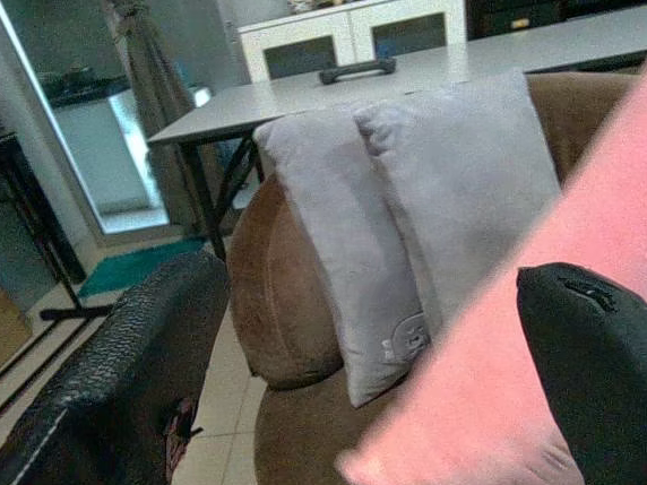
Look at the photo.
depth offset the point at [262, 266] relative to the point at [535, 302]:
59.3 cm.
the point at [389, 185] distance from viewpoint:
54.4 cm.
depth gap the point at [528, 338] vs the point at [600, 478]:
2.3 cm.
